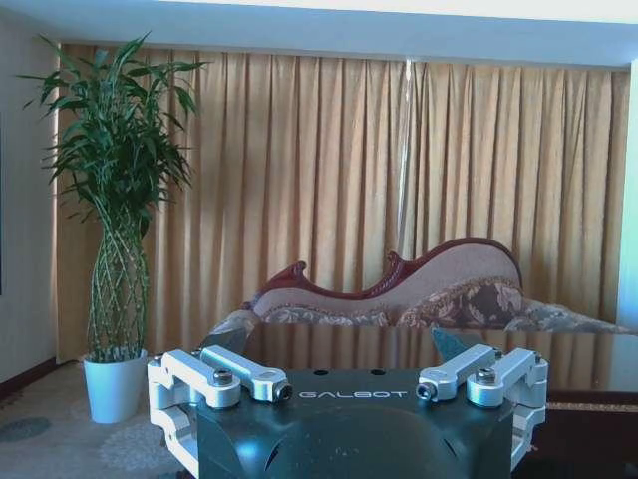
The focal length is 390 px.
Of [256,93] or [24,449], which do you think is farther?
[256,93]

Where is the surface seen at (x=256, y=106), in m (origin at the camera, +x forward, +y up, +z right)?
(2.876, 1.014, -0.468)

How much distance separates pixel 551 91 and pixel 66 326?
4047 mm

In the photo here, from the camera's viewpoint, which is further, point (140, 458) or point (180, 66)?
point (180, 66)

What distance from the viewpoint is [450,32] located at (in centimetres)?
229.2

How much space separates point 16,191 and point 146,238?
82.0cm

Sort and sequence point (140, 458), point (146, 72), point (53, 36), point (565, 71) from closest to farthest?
point (140, 458)
point (146, 72)
point (53, 36)
point (565, 71)

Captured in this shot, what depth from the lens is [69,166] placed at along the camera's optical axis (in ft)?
6.877

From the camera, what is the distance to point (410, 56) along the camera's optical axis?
2.813 m

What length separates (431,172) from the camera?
2.948 metres

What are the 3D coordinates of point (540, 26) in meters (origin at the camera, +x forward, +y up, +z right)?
(2.177, 1.219, 1.232)

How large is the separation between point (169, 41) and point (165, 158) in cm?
93.9

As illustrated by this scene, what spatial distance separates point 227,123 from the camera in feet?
9.435

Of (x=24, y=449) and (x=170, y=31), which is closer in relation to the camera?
(x=24, y=449)

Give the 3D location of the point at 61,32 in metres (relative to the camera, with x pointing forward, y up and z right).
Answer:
(2.498, 1.359, -1.661)

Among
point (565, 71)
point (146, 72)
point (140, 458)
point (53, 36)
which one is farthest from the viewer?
point (565, 71)

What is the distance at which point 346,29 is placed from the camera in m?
2.313

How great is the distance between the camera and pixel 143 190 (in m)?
2.181

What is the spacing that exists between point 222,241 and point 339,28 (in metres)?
1.632

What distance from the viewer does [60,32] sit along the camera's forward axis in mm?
2499

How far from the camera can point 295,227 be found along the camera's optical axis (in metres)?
2.925

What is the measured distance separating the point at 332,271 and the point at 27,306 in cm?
207.8

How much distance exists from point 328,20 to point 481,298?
5.806 ft
